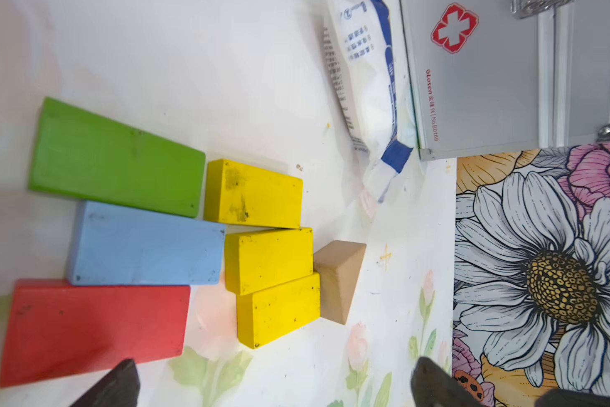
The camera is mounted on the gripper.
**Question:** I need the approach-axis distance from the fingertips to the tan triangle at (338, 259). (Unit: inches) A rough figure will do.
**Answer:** 4 in

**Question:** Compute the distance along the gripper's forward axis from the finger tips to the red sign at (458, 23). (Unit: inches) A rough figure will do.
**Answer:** 10 in

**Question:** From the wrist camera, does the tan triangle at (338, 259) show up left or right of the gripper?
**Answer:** Right

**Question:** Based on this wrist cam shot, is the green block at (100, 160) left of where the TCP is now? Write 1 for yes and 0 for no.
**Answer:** 1

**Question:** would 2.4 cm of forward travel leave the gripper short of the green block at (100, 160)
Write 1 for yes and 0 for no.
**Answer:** 1

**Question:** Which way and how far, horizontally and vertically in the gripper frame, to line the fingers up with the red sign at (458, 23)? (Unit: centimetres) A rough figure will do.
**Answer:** 18 cm to the right; 12 cm up

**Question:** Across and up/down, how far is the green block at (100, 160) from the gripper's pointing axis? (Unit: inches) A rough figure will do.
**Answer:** 3 in to the left; 2 in up

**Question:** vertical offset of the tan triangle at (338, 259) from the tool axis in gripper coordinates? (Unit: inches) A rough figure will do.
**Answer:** 1 in down

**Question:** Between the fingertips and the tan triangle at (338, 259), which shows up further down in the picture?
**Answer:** The fingertips

